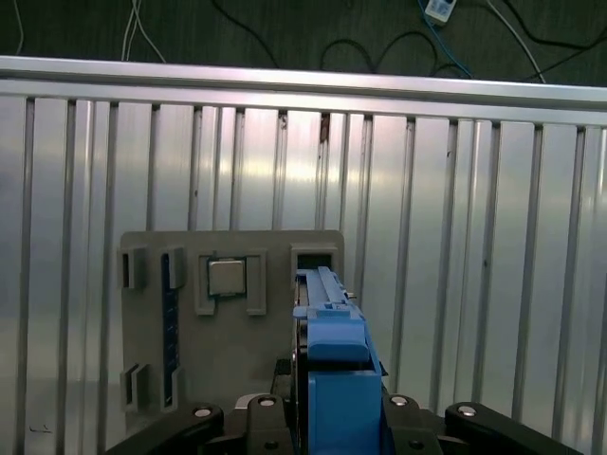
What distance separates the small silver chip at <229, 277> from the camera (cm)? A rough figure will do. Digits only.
34
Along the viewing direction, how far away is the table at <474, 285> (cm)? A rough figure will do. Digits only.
36
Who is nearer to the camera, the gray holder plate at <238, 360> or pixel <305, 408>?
pixel <305, 408>
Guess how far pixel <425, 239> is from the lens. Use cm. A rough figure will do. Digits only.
36
